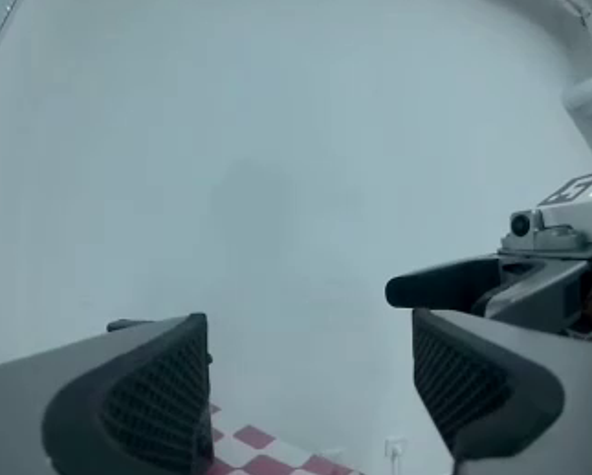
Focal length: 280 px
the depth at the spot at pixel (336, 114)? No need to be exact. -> Approximately 0.92 m.
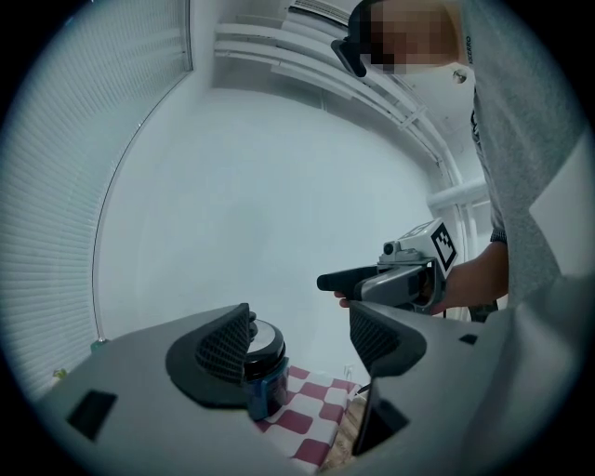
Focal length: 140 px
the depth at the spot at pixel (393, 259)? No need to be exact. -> Approximately 0.18 m.
